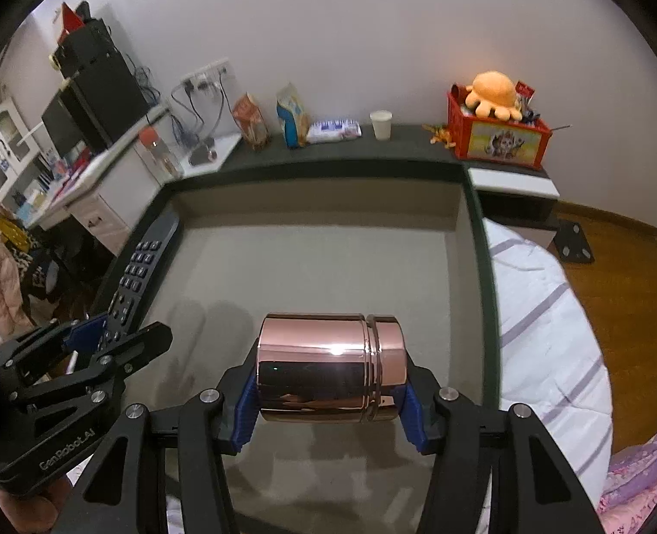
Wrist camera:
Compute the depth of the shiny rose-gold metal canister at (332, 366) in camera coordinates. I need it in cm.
8.6 centimeters
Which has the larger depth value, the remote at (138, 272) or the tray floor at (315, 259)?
the tray floor
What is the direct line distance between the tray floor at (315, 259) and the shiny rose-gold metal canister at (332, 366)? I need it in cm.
12.4 centimeters
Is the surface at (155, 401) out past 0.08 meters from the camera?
yes
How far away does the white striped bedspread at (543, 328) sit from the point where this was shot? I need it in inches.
5.3 inches
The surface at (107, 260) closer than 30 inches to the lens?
no
